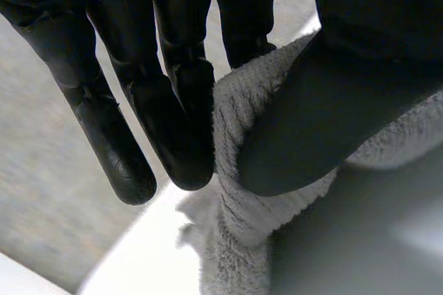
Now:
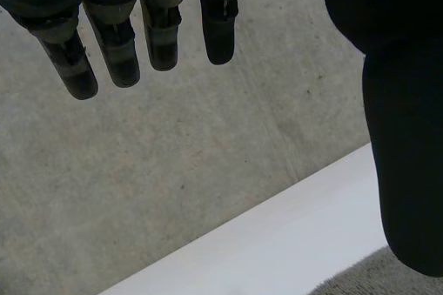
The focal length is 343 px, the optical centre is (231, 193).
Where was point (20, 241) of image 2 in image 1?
[27, 218]
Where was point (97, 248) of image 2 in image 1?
[101, 199]
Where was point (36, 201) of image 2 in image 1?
[24, 176]
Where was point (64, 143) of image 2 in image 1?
[23, 109]
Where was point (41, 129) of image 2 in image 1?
out of view
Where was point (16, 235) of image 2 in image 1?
[20, 214]
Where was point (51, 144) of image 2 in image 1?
[11, 115]
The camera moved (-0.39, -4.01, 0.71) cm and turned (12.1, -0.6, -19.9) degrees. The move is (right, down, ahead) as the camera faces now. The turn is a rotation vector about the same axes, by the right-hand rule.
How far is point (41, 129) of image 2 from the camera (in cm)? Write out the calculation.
Match in image 1: out of view, so can't triangulate
Depth: about 57.1 cm
